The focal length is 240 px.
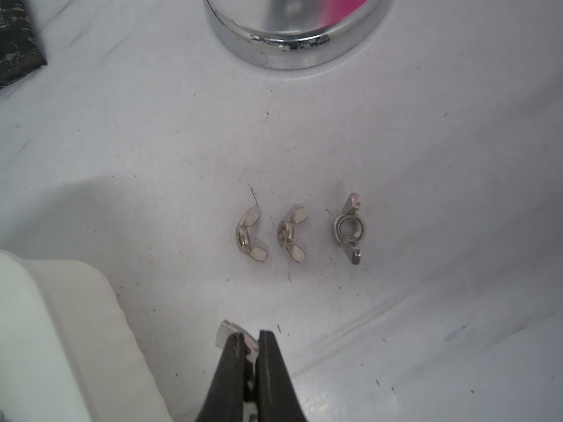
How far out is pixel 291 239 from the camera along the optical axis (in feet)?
0.51

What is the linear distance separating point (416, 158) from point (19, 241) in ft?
1.04

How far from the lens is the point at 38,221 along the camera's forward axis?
0.577 ft

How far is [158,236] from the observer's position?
0.17 meters

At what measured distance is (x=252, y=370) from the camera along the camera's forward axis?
0.267ft

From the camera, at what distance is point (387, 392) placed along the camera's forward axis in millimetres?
154

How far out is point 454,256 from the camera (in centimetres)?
16.3

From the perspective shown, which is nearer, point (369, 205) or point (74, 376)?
point (74, 376)

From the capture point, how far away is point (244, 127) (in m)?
0.18

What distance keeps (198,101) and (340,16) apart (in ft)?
0.38

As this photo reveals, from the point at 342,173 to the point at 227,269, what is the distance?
0.10 meters

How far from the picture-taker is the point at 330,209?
0.555 ft

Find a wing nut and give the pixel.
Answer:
(227,330)

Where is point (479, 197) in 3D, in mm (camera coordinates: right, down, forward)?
(124, -8, 167)

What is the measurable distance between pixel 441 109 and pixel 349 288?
0.13 metres

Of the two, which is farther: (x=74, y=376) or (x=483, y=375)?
(x=483, y=375)

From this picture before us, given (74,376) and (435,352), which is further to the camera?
(435,352)

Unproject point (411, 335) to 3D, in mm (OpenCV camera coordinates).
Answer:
(79, 72, 157)
